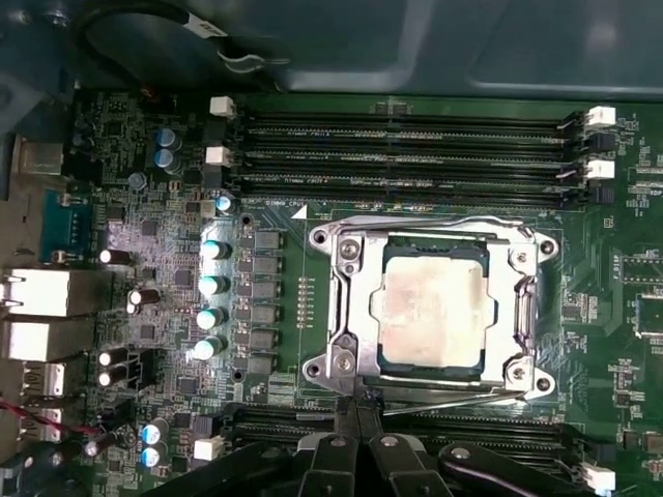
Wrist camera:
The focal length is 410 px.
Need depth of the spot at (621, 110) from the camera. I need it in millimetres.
That's 172 mm.

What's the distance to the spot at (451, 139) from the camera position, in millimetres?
Somewhere near 173 mm.

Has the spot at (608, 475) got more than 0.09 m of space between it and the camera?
Yes.

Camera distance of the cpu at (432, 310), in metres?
Maybe 0.165 m.

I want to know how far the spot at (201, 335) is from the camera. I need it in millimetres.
177 mm from the camera.

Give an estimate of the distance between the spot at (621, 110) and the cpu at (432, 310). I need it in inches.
They're about 4.6 in apart.

